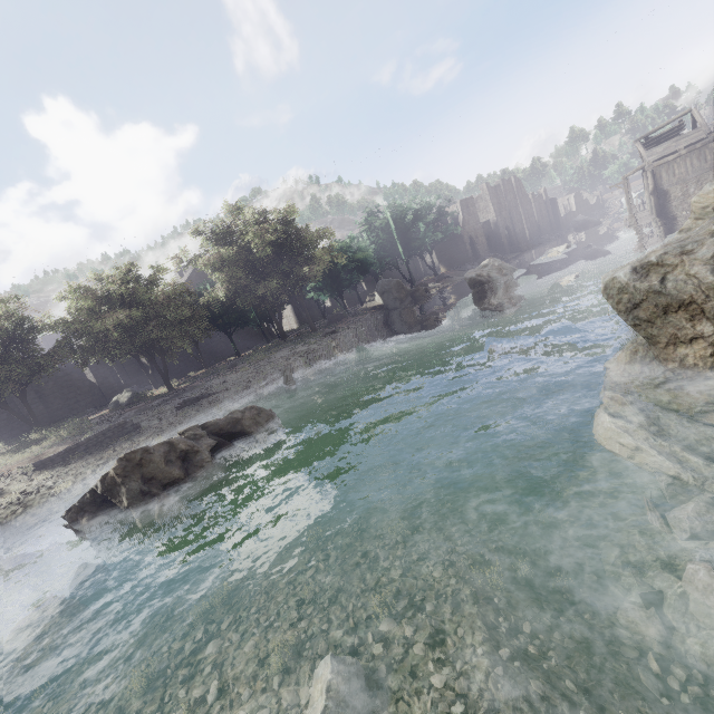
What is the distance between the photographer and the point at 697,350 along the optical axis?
237 inches

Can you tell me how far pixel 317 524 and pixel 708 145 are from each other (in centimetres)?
5019

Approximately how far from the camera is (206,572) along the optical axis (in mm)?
7328

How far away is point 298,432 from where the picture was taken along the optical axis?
1253 cm

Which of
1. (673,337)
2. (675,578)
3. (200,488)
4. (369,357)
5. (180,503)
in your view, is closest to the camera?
(675,578)

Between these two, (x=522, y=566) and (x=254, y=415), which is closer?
(x=522, y=566)

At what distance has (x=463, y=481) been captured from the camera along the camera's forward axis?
299 inches

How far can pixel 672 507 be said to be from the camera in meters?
5.07

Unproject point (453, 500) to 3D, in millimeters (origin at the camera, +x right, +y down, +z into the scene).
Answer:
(1901, 2823, 7031)

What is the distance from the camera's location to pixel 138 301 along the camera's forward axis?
2153cm

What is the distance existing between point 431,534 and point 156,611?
5.37 m

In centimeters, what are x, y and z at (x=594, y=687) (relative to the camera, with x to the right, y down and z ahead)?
(247, 344, 371)

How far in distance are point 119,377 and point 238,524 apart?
36410 mm

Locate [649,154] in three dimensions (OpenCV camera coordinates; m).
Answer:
(31.12, -21.52, 37.94)

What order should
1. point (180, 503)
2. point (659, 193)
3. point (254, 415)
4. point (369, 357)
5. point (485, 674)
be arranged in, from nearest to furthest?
point (485, 674), point (180, 503), point (254, 415), point (369, 357), point (659, 193)

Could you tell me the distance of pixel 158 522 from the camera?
29.2 ft

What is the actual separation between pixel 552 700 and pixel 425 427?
731cm

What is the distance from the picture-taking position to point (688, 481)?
5312 millimetres

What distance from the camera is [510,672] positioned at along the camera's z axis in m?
3.78

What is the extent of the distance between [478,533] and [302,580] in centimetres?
302

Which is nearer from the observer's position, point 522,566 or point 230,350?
point 522,566

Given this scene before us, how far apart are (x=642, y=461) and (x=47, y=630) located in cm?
1106

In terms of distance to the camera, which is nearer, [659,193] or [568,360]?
[568,360]
